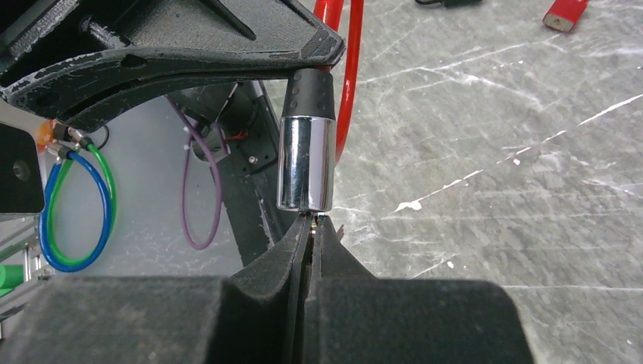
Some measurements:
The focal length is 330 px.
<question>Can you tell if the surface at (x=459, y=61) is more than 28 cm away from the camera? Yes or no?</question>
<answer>yes</answer>
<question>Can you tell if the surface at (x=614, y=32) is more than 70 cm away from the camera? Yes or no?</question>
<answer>no</answer>
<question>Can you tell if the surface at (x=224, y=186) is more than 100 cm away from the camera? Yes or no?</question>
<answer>no</answer>
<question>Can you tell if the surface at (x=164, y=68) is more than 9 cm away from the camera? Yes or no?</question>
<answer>yes</answer>
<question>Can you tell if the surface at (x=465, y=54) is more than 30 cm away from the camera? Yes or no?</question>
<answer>yes</answer>
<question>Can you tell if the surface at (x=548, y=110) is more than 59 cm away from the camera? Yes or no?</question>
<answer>no</answer>
